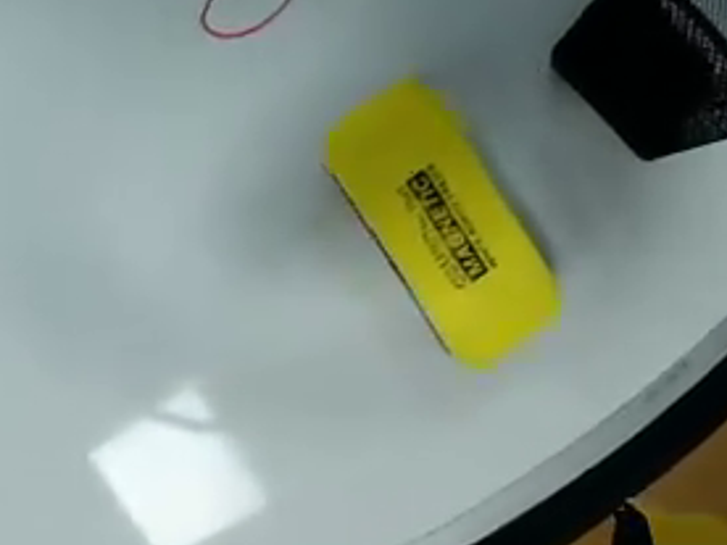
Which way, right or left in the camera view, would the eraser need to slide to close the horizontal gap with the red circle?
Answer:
left
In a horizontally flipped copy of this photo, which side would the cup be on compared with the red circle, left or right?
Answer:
left
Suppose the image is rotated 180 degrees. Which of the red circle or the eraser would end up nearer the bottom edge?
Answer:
the red circle
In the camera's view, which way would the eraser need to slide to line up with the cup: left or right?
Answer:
right
